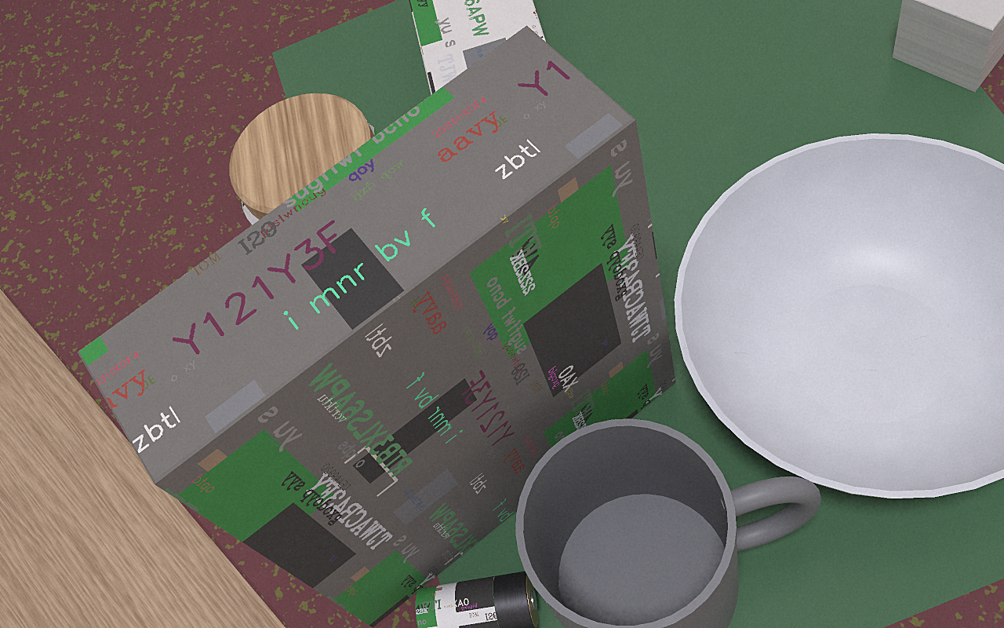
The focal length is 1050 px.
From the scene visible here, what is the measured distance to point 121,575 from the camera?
1.559 m

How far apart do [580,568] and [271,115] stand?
249 millimetres

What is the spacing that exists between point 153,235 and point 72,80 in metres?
0.156

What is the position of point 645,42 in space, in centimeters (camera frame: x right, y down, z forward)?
(8.4, -15.8, 61.3)

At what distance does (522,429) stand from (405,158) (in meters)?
0.143

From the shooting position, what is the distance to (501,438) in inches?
16.96

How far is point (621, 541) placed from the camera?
475mm

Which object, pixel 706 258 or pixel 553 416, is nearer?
pixel 553 416

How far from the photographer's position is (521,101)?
0.344 meters

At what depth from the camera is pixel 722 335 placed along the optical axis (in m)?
0.492

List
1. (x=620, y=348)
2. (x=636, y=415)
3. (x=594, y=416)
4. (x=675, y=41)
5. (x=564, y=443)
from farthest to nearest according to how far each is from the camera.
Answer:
(x=675, y=41) → (x=636, y=415) → (x=594, y=416) → (x=620, y=348) → (x=564, y=443)

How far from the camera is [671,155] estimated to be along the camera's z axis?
1.878 feet

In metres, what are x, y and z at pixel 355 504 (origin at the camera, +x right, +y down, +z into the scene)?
(-0.055, 0.071, 0.392)

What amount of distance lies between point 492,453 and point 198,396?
0.151 m

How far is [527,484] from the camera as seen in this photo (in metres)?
0.407

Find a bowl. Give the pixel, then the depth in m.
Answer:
[856, 314], 0.503 m

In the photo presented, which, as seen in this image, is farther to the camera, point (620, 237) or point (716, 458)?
point (716, 458)

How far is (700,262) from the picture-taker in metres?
0.487

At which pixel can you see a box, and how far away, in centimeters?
[406,334], 33.5 centimeters
